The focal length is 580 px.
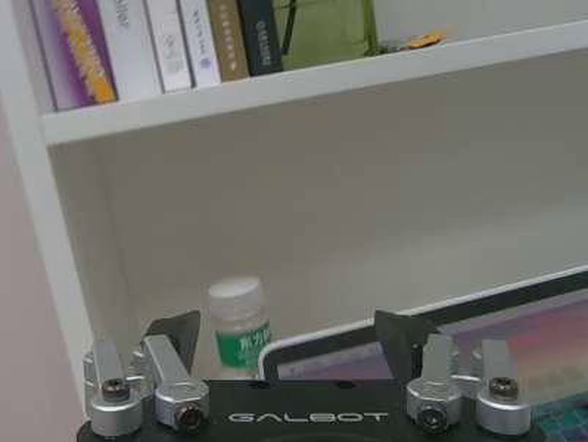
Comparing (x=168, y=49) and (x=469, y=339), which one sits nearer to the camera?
(x=469, y=339)

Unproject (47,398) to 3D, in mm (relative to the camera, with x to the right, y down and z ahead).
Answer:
(-266, 192, 617)

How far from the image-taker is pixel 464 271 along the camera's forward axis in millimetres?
686

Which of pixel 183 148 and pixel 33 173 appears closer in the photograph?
pixel 33 173

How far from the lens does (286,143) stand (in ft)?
1.995

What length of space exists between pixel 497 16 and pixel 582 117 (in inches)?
6.19

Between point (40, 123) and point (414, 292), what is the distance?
1.544 feet

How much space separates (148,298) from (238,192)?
14.7cm

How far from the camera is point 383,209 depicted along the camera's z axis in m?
0.648

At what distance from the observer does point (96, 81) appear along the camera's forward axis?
0.387 meters

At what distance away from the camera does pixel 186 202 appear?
1.960 feet

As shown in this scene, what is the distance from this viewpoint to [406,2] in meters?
0.608

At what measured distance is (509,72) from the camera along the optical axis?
2.110 feet

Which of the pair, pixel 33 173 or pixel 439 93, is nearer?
pixel 33 173

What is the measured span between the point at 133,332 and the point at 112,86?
10.94 inches

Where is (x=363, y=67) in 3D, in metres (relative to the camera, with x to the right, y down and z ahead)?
(0.043, -0.098, 0.367)

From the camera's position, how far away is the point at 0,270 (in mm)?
578

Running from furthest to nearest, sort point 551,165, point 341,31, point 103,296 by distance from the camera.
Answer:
point 551,165 → point 341,31 → point 103,296

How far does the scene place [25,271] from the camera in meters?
0.584

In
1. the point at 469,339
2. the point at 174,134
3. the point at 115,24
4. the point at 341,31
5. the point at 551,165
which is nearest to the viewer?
the point at 469,339

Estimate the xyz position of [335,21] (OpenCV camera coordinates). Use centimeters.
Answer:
(3.3, -16.3, 46.7)

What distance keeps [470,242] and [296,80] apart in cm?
39.4

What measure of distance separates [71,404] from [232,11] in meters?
0.459
